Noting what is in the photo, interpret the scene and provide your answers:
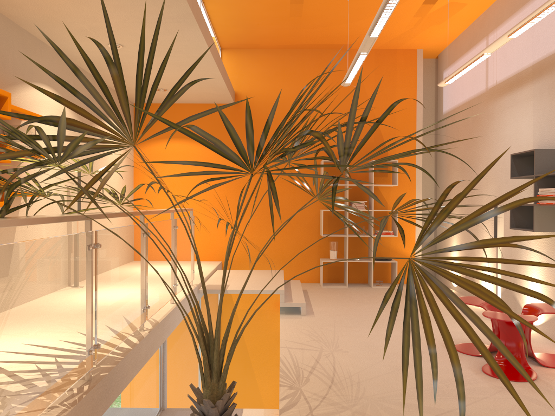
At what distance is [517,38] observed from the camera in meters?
5.42

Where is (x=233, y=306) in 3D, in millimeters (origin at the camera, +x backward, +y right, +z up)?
(-7936, -729, -1624)

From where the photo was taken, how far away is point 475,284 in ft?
5.50

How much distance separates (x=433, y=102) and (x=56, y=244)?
7524 millimetres

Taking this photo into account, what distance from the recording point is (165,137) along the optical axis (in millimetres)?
7916

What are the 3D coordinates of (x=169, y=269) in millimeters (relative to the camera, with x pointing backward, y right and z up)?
(-4357, -975, -558)

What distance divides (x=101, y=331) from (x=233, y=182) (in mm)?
5347

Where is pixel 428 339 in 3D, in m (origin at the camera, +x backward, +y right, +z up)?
(-1.59, 0.50, -0.44)

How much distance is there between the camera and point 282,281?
6243mm

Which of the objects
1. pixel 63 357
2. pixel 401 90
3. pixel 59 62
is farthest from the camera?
pixel 401 90

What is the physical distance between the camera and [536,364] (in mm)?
3960

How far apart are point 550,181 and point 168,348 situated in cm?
390

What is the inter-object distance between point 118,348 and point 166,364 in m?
1.02

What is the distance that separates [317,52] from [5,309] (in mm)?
6989

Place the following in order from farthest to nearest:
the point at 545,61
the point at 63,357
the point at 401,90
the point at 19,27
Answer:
the point at 401,90 → the point at 545,61 → the point at 19,27 → the point at 63,357

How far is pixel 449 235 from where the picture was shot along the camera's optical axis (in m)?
1.81

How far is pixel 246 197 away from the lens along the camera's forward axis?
7.92 metres

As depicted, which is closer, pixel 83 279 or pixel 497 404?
pixel 83 279

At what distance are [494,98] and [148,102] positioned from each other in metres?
5.20

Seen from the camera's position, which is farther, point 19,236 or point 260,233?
point 260,233

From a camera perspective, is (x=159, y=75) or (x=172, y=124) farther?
(x=159, y=75)

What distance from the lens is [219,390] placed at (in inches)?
102

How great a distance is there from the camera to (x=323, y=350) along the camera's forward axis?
14.1 feet
